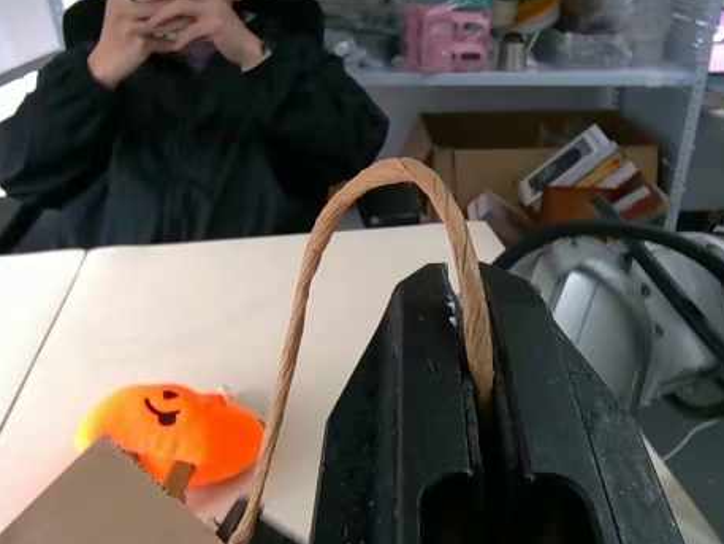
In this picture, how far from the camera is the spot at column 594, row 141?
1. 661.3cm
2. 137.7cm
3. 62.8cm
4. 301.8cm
2
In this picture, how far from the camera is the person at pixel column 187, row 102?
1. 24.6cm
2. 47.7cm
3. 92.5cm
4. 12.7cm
3
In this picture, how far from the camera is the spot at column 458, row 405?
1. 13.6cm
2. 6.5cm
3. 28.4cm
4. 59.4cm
2
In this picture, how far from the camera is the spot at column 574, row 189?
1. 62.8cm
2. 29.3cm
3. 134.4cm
3
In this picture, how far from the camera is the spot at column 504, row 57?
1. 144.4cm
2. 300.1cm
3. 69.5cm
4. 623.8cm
1
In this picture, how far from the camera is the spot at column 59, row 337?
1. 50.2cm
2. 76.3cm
1
